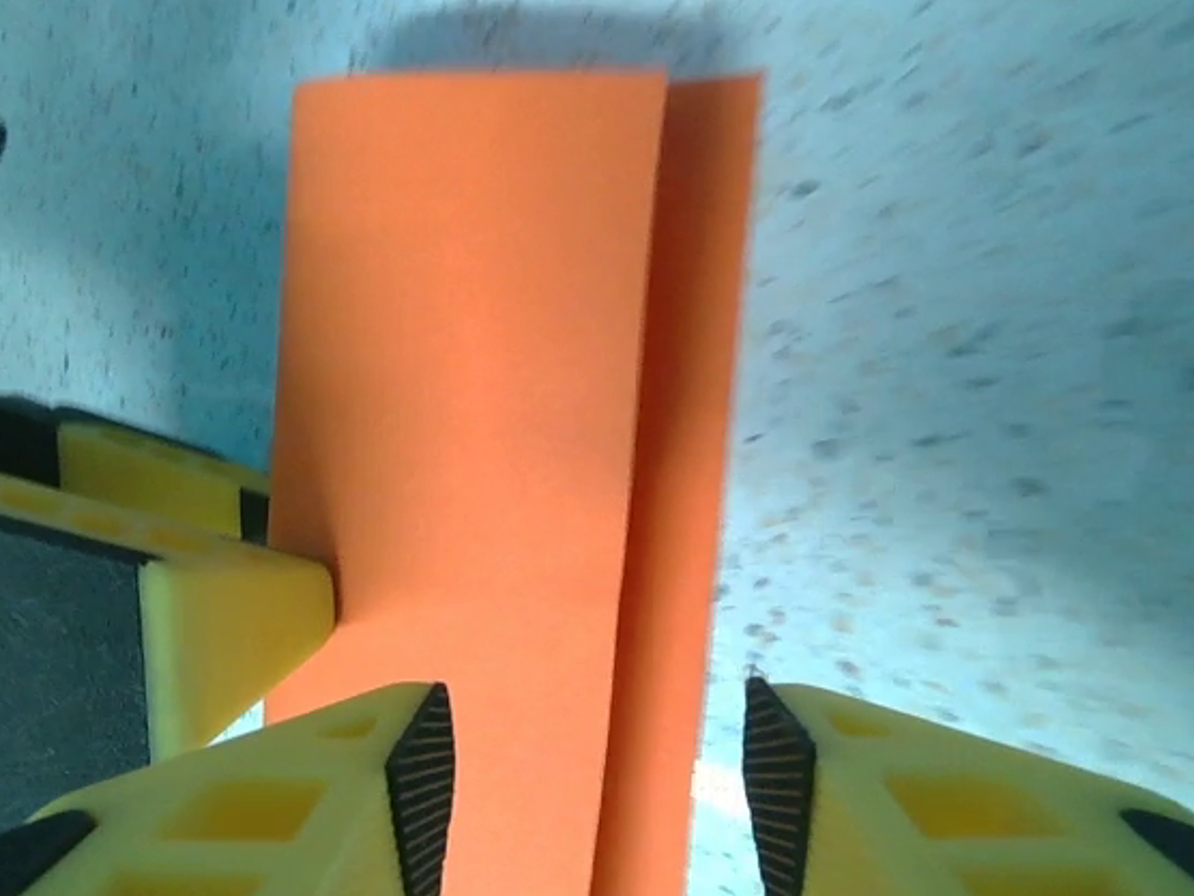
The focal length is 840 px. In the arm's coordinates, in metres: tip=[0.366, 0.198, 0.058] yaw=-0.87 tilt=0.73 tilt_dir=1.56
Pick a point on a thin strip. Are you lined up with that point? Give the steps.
Thin strip: pixel (709, 383)
Where the gripper would land, going straight down: (771, 628)
Error right in the image ≈ -0.009 m
Error up in the image ≈ 0.039 m
Image right, in the arm's axes = (cos(yaw), sin(yaw)) = (cos(-0.87), sin(-0.87)) = (0.645, -0.764)
Image up, in the arm's axes = (-sin(yaw), cos(yaw)) = (0.764, 0.645)
Move = error right * image right + error up * image up = -0.009 * (0.645, -0.764) + 0.039 * (0.764, 0.645) = (0.024, 0.032) m
Goal = tip + move = (0.366, 0.198) + (0.024, 0.032) = (0.390, 0.230) m
Distance to move = sqrt(0.024^2 + 0.032^2) = 0.040 m
Lined up (within 0.02 m)? 0.040 >= 0.02, so no
